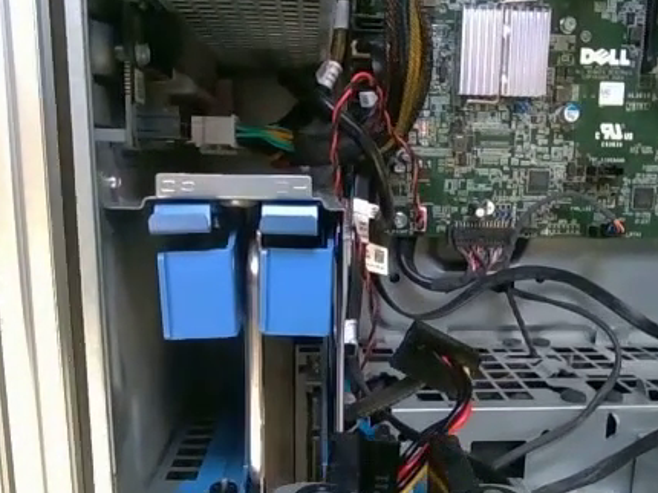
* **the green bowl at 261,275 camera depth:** No green bowl visible.
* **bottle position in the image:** No bottle in this image.
* **the disk at 297,293 depth (from camera):** 7 inches.
